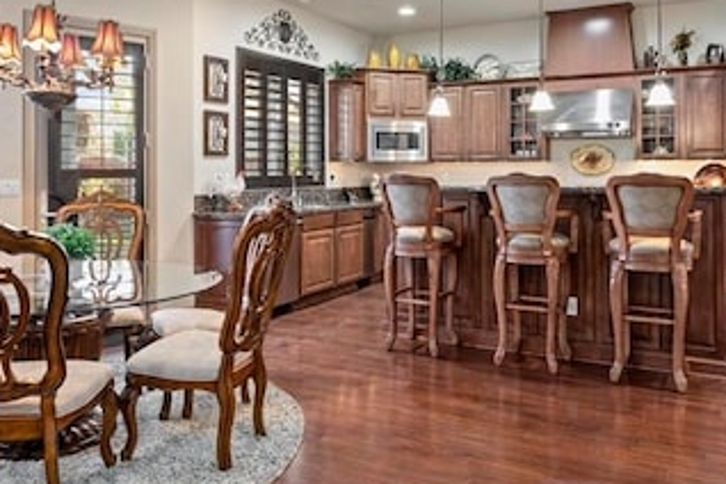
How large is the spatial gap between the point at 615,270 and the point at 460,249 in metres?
1.14

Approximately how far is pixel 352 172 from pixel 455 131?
1322 millimetres

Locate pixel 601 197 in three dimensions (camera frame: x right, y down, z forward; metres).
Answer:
(1.55, -0.31, 4.32)

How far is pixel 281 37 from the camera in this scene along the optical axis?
6.64 meters

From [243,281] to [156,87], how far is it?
10.3 feet

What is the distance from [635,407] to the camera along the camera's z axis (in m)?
3.64

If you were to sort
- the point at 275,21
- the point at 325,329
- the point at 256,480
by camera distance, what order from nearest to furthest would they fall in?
the point at 256,480 < the point at 325,329 < the point at 275,21

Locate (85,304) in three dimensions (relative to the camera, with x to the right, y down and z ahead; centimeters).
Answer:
(-109, 23, 264)

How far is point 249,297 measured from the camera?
114 inches

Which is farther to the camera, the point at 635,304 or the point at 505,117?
the point at 505,117

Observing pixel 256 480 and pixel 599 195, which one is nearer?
pixel 256 480

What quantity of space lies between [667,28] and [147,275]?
607 cm

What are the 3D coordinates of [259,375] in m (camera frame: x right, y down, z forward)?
(-0.47, 0.59, 3.11)

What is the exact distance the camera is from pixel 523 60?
24.9ft

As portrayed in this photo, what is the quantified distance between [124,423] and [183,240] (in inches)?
103

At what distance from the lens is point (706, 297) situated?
417 cm

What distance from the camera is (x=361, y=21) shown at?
7.63 metres

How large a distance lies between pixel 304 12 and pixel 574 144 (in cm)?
334

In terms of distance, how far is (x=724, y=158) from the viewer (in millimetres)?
6506

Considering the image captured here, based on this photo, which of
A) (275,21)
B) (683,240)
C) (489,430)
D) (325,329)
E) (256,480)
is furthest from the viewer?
(275,21)

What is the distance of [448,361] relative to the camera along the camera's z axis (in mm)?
4477

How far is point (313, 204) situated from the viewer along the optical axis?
700 centimetres

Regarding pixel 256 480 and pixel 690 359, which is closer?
pixel 256 480
